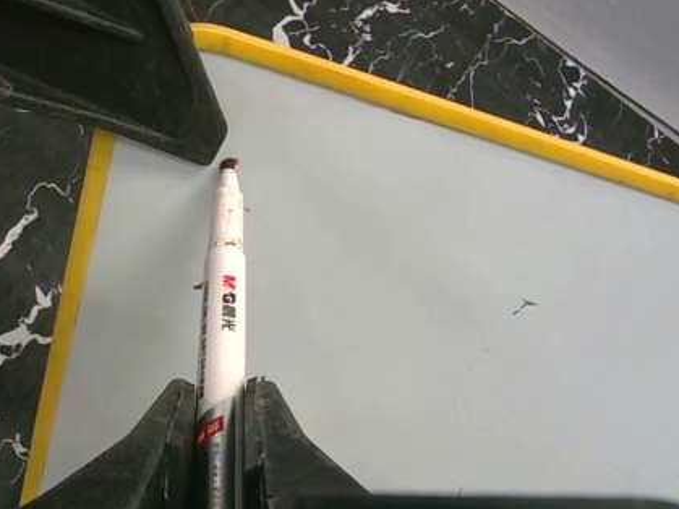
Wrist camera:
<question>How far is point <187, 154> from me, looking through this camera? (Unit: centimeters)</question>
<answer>18.3 cm</answer>
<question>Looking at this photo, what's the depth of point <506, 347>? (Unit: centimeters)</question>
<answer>23.4 cm</answer>
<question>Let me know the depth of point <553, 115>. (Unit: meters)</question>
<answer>0.587 m</answer>
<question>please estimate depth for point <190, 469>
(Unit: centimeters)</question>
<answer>11.7 cm</answer>
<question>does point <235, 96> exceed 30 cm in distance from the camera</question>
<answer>no</answer>
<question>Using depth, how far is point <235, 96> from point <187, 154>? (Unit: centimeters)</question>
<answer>2.0 cm</answer>
